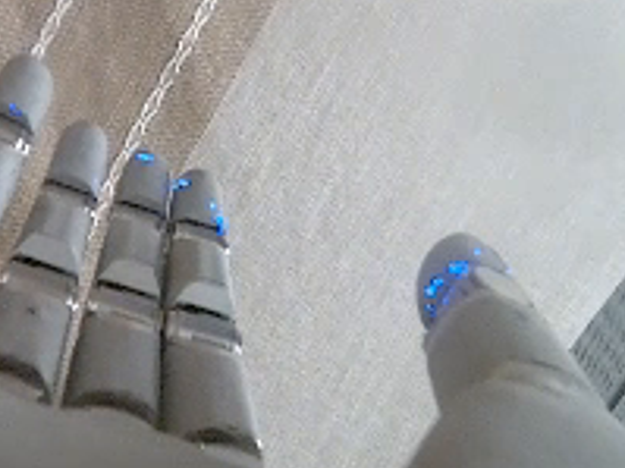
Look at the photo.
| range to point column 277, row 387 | 710 mm |
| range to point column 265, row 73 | 643 mm |
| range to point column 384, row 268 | 732 mm |
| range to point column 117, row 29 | 582 mm |
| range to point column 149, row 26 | 592 mm |
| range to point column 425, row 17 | 696 mm |
